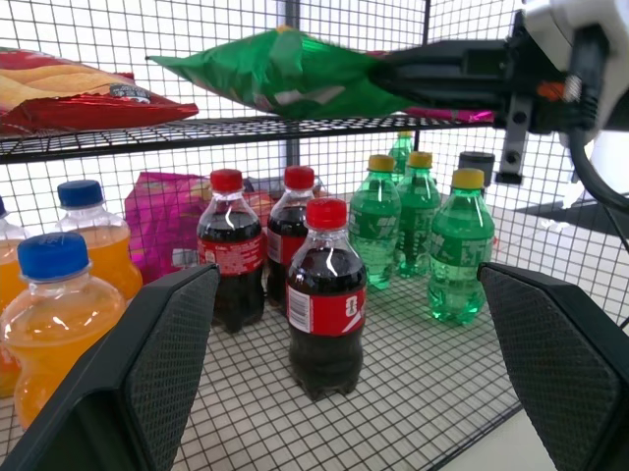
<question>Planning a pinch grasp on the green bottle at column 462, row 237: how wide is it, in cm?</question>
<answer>5.5 centimeters</answer>
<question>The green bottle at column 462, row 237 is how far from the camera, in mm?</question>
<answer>360 millimeters</answer>
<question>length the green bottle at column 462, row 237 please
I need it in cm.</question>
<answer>15.2 centimeters</answer>
